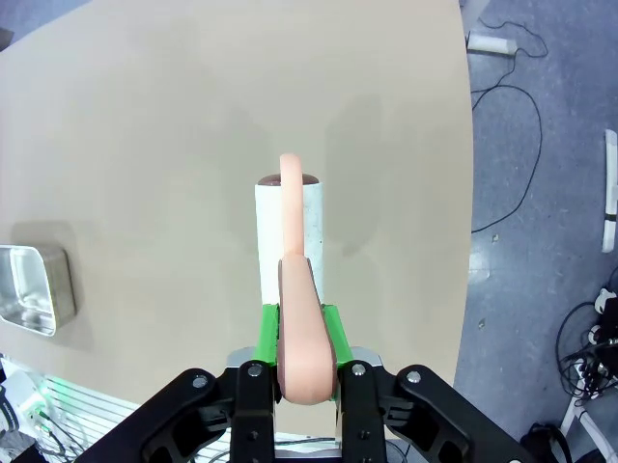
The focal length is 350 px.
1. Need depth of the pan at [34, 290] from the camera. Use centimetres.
44.1 cm
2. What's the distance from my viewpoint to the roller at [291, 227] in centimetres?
18.3 cm
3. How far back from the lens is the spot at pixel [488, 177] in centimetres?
115.2 cm
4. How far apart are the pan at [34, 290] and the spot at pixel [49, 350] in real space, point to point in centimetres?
10.8 cm
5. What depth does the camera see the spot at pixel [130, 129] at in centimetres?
37.1 cm
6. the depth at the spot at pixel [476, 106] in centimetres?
111.3 cm
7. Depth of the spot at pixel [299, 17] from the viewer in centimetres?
32.3 cm
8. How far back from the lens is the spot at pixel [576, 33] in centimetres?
97.2 cm
